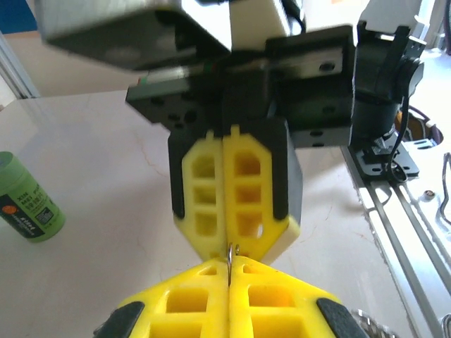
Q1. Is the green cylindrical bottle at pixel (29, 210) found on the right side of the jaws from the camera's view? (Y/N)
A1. N.

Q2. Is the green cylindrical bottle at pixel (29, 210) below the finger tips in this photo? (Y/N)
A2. N.

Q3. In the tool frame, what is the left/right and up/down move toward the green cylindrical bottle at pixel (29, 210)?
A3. To line the gripper up with the green cylindrical bottle at pixel (29, 210) in its own frame, it should move 22.5 cm to the left and 10.5 cm down.

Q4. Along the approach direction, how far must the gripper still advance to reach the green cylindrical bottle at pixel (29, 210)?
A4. The green cylindrical bottle at pixel (29, 210) is 18.8 cm ahead.

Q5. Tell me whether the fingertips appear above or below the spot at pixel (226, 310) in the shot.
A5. The fingertips appear above the spot at pixel (226, 310) in the shot.

